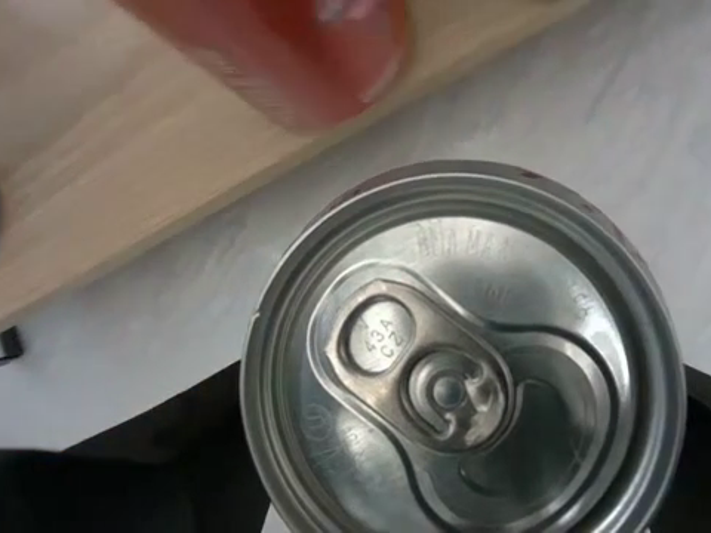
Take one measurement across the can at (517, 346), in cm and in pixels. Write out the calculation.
Physical size ~ 6.0 cm
Endpoints: (246, 346), (677, 346)
Apparent size = 677 - 246 = 431 px
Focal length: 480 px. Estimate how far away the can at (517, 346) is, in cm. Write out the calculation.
Depth = focal length * physical size / apparent size = 480 * 6.0 / 431 = 6.7 cm
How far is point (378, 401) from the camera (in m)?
0.07
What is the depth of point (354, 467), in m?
0.07
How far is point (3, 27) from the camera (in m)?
0.18
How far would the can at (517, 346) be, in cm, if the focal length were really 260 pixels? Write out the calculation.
Depth = focal length * physical size / apparent size = 260 * 6.0 / 431 = 3.6 cm
